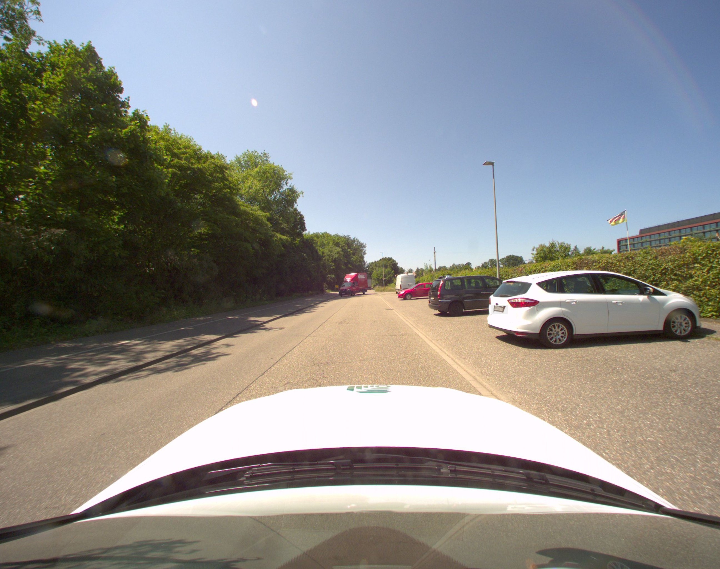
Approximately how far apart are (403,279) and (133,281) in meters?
25.2

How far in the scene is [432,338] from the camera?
7.48m

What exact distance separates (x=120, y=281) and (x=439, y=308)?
545 inches

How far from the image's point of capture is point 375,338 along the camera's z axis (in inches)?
303

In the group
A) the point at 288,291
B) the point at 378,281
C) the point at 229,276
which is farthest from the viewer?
the point at 378,281

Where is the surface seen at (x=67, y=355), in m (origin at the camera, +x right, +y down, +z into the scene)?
(-7.39, 1.79, 6.70)

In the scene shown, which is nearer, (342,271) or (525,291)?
(525,291)

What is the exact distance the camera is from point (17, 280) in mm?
8935

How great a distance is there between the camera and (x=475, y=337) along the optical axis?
7129 millimetres

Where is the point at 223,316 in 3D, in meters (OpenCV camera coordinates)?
(-7.95, 1.85, 15.11)

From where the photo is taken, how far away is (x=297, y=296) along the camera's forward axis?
35805 millimetres

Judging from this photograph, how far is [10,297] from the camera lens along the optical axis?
338 inches

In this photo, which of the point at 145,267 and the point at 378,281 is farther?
the point at 378,281

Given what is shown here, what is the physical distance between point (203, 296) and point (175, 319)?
4.50 meters

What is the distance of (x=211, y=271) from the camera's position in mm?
16546

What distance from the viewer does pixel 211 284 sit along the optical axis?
18768mm

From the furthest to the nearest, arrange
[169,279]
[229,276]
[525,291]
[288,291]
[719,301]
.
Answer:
[288,291]
[229,276]
[169,279]
[719,301]
[525,291]

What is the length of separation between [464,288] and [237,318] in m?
11.4

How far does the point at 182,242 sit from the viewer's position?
561 inches

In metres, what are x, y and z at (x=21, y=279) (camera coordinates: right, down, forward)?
(-11.42, -0.12, 8.96)

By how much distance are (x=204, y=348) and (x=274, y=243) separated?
17.8m

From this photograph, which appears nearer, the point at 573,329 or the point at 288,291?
the point at 573,329

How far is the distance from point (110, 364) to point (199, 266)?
10.7m
